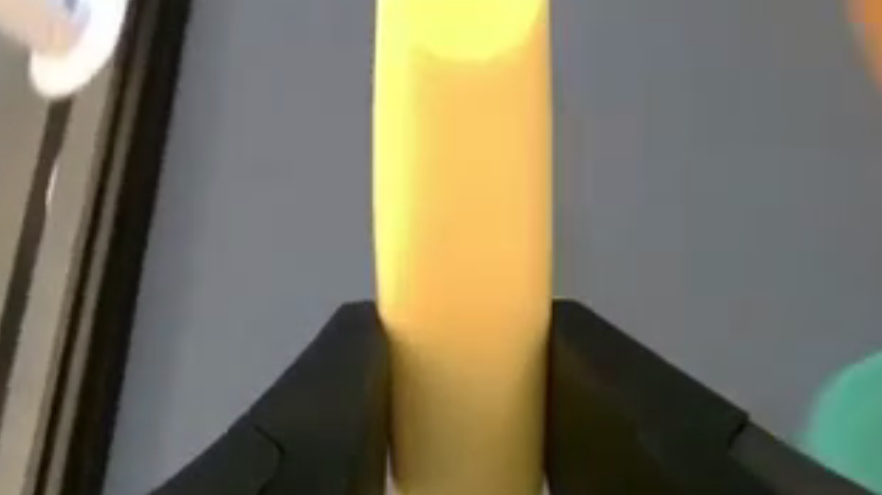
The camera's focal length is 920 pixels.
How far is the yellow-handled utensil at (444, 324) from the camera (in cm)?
9.9
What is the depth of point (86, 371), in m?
0.326
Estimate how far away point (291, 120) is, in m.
0.339
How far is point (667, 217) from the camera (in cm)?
24.6
